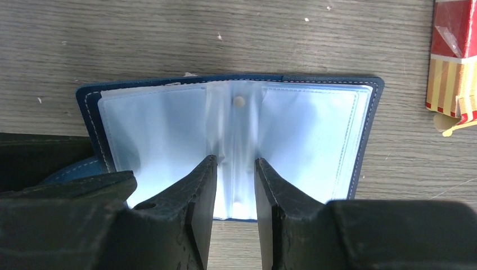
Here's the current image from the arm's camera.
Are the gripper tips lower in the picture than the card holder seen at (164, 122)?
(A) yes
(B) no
(A)

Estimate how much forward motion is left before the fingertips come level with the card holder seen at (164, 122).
0.9 cm

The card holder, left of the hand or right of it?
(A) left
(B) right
(A)

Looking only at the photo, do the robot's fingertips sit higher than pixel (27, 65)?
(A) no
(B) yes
(A)

